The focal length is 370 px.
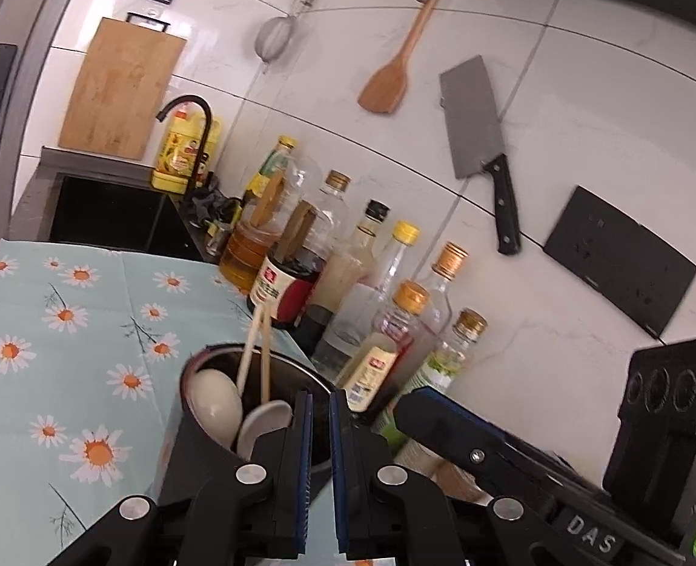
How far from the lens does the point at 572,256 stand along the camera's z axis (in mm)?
357

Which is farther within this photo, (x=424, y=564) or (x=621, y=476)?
(x=621, y=476)

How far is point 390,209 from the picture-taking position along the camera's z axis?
0.512 m

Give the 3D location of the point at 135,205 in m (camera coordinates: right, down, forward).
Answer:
(-0.564, -0.218, 0.877)

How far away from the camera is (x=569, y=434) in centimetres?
33.5

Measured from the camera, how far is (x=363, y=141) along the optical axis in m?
0.612

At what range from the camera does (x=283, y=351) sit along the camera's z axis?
21.12 inches

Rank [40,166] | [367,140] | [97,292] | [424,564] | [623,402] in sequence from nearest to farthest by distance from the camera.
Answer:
[424,564]
[623,402]
[97,292]
[367,140]
[40,166]

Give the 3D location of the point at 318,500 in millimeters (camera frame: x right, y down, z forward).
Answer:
(-27, 215, 326)

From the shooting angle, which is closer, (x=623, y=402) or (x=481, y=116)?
(x=623, y=402)

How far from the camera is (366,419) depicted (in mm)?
462

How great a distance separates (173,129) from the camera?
0.868m

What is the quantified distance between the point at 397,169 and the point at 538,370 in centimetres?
35.3

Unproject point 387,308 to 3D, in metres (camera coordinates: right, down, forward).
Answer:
(0.043, 0.028, 0.407)

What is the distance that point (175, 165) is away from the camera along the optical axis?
0.904 m

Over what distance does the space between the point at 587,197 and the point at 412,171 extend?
0.261 m

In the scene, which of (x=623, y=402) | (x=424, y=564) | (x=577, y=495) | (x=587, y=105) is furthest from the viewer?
(x=587, y=105)

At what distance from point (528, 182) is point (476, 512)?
0.423 metres

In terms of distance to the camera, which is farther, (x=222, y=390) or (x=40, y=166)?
(x=40, y=166)

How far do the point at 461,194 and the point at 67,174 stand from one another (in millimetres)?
902

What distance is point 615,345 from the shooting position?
0.316 metres

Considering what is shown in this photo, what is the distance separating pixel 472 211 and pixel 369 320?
19.6 cm

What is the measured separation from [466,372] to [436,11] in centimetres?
58.9
